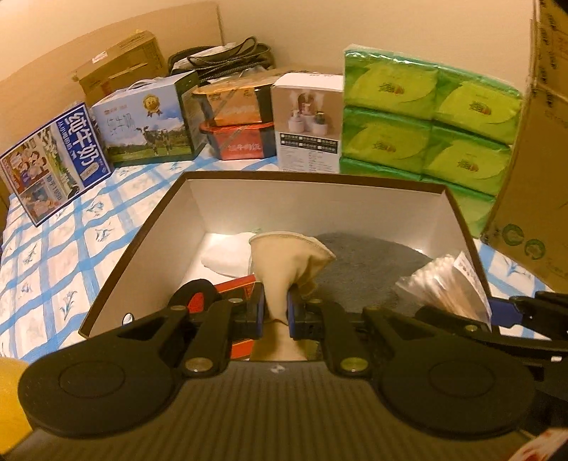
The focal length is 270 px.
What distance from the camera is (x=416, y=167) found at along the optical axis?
13.90 inches

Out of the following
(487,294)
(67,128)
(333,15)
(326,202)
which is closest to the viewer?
(487,294)

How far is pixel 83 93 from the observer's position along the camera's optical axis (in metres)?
0.951

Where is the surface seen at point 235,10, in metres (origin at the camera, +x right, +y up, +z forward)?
(-0.239, 1.219, 1.132)

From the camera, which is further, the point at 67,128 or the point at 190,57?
the point at 190,57

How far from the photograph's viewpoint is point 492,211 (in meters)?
0.312

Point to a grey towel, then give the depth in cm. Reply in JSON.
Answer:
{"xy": [366, 262], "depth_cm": 29.1}

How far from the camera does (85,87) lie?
0.851 metres

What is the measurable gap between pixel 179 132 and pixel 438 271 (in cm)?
59.6

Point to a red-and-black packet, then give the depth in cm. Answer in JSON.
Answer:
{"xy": [234, 287], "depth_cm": 32.9}

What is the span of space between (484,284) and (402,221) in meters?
0.158

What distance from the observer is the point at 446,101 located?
0.899 feet

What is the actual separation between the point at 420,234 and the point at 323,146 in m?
0.224

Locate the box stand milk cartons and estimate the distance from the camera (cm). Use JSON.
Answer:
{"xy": [57, 160], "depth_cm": 48.9}

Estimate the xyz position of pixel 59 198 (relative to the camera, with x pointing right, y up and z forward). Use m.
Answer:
(-0.581, 0.069, 0.529)

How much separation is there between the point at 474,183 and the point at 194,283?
42.6 centimetres

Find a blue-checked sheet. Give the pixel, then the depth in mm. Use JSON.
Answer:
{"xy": [53, 262], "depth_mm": 396}

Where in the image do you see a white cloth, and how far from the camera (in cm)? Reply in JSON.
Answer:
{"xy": [227, 255], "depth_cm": 36.3}

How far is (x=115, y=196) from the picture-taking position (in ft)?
1.775

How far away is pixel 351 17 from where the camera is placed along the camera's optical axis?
769 mm

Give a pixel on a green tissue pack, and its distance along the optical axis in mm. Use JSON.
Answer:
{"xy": [426, 117], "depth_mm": 303}

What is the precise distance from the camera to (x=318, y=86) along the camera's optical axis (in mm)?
383

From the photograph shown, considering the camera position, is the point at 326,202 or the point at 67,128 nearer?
the point at 326,202
